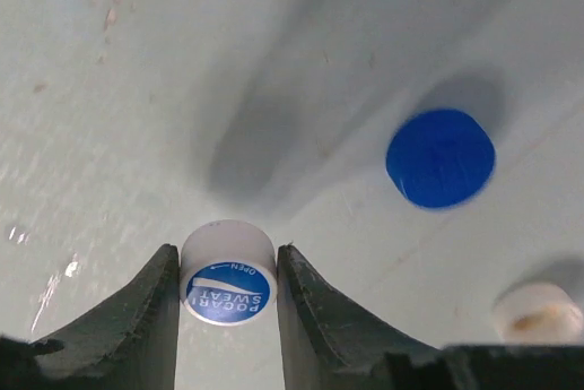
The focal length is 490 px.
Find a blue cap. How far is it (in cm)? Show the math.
Pixel: (441, 154)
Opposite edges: (398, 189), (481, 127)
Span in pixels = sqrt((481 - 398)^2 + (189 - 127)^2) = 104 px
Actual span ≈ 2.9 cm
Depth = focal length * actual span / span in pixels = 490 * 2.9 / 104 = 13.7 cm
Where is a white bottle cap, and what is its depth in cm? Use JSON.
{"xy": [228, 262], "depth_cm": 13.1}
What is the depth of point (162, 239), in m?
0.171
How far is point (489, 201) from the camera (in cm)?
16.6
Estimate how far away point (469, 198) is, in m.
0.150
